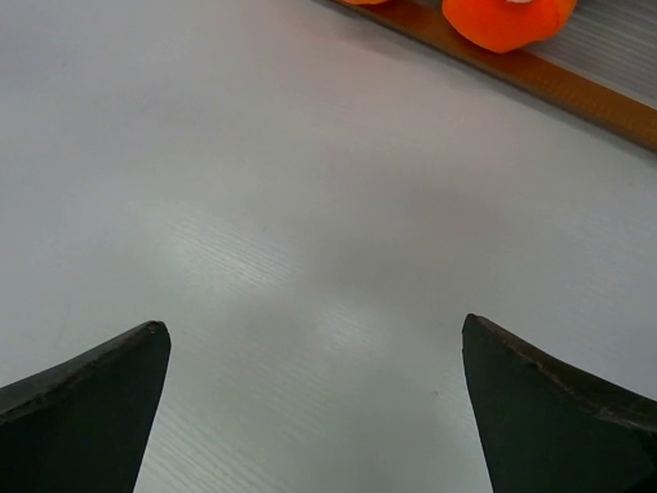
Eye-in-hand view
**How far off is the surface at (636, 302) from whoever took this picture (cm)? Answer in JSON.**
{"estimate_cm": 31.0}

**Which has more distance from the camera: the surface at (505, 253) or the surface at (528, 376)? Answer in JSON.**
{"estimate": "surface at (505, 253)"}

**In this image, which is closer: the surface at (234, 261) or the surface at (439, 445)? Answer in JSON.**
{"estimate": "surface at (439, 445)"}

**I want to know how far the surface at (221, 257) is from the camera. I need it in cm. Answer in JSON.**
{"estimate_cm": 37.6}

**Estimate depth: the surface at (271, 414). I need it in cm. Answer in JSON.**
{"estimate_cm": 33.1}

